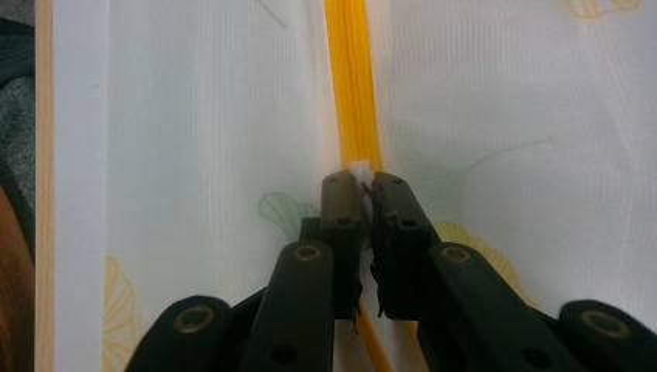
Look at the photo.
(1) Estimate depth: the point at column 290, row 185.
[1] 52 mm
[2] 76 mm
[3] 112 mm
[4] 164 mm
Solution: 3
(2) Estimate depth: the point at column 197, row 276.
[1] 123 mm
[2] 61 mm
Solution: 1
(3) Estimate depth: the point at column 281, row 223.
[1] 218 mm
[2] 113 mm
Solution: 2
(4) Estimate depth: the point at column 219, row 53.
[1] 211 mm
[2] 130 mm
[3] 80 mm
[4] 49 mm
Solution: 2
